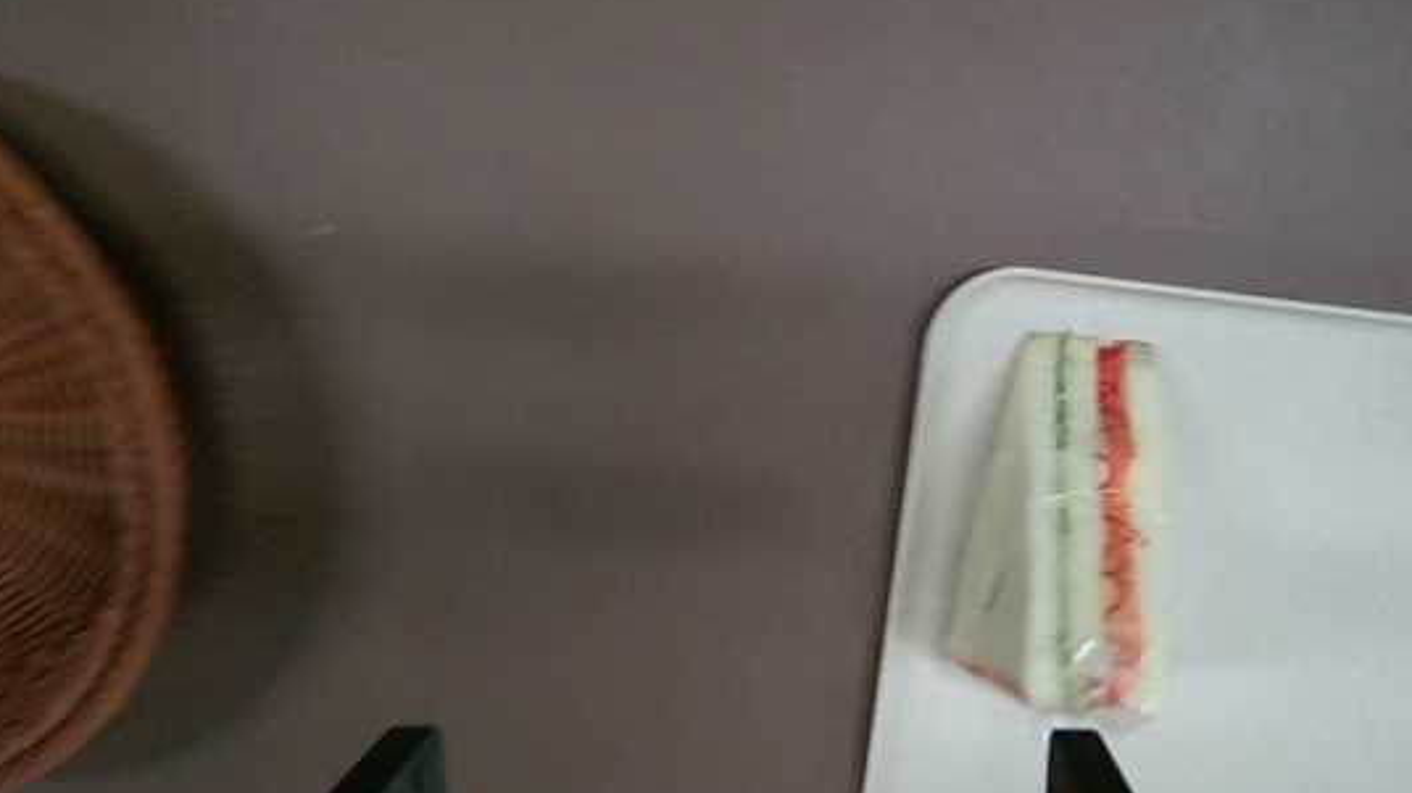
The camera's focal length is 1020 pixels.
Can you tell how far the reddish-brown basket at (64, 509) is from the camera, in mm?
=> The reddish-brown basket at (64, 509) sits about 406mm away.
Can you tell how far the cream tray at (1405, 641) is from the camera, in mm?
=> The cream tray at (1405, 641) sits about 425mm away.
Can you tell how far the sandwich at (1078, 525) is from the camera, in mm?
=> The sandwich at (1078, 525) sits about 356mm away.
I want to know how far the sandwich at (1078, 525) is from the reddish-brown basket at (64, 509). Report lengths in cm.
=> Around 39.6cm.
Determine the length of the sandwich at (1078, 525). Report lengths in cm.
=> Somewhere around 14.2cm.
